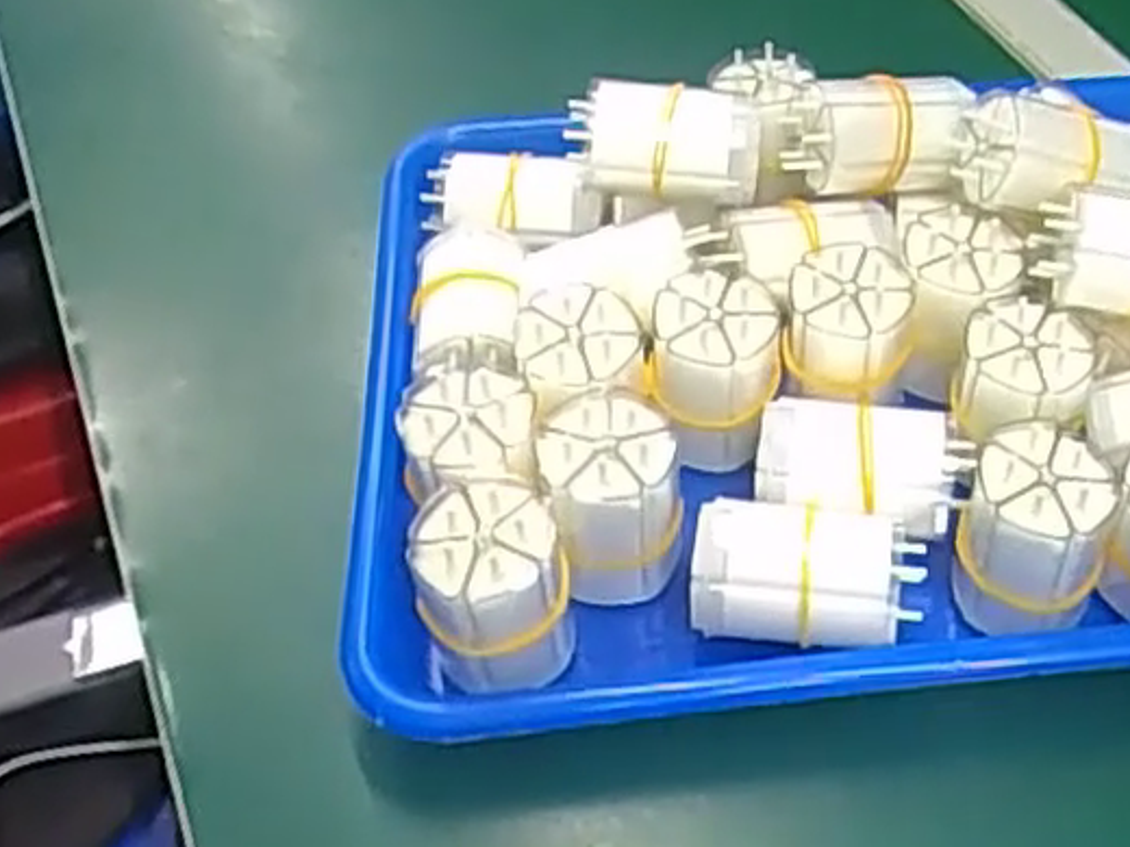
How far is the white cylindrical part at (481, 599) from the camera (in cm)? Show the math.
Endpoints: (490, 479), (490, 694)
Physical span ≈ 5.8 cm
Span in the image = 694 - 479 = 215 px
Focal length ≈ 1390 px
Distance from the camera = focal length * physical span / span in the image = 1390 * 5.8 / 215 = 37.5 cm
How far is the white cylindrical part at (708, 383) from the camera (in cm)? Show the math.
Endpoints: (715, 269), (715, 473)
Physical span ≈ 6.4 cm
Span in the image = 473 - 269 = 204 px
Distance from the camera = focal length * physical span / span in the image = 1390 * 6.4 / 204 = 43.6 cm
